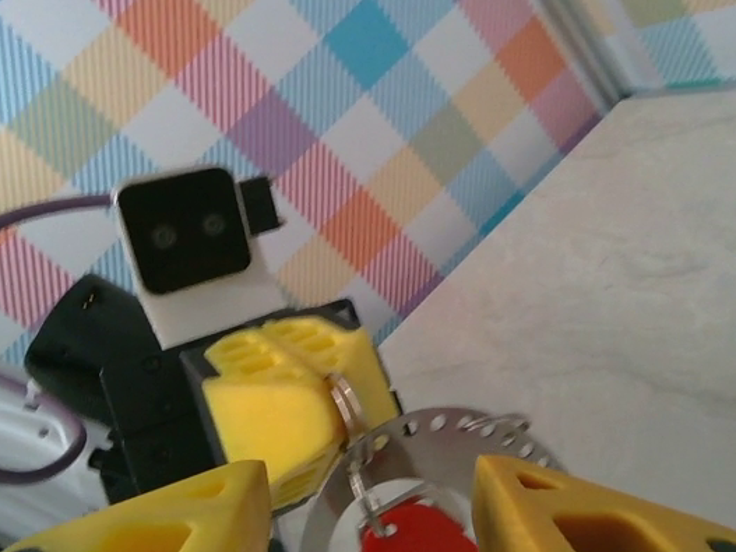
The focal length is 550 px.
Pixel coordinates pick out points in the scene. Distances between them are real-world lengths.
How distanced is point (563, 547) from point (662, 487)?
36.3 centimetres

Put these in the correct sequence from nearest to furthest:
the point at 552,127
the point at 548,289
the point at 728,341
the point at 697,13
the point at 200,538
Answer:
the point at 200,538
the point at 728,341
the point at 548,289
the point at 697,13
the point at 552,127

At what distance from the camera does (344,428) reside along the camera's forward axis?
0.130 metres

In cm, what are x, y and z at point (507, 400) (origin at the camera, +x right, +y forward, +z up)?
(13.1, 51.6, -11.7)

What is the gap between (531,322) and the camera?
0.574 m

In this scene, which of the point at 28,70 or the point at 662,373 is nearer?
the point at 662,373

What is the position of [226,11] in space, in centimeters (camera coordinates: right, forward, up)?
(-17.1, 66.2, 32.0)

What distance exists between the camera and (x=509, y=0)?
2.501 ft

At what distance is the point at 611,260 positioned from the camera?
21.91 inches

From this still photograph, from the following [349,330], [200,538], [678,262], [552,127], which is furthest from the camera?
[552,127]

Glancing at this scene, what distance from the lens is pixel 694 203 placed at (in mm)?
532

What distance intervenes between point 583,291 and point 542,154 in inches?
13.73

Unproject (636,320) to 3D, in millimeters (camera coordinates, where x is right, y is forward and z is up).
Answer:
(234, 478, -39)

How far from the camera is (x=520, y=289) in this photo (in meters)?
0.626

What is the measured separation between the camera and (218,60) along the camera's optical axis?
2.203ft

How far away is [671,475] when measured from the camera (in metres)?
0.364

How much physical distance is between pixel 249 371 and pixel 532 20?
0.784 meters

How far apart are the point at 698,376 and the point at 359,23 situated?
0.567 meters

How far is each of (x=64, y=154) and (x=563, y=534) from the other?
2.341 ft

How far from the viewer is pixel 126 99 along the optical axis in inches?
25.64

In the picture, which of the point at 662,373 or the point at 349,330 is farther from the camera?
the point at 662,373

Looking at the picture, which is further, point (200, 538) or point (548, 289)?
point (548, 289)

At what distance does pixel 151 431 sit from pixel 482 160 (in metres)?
0.703
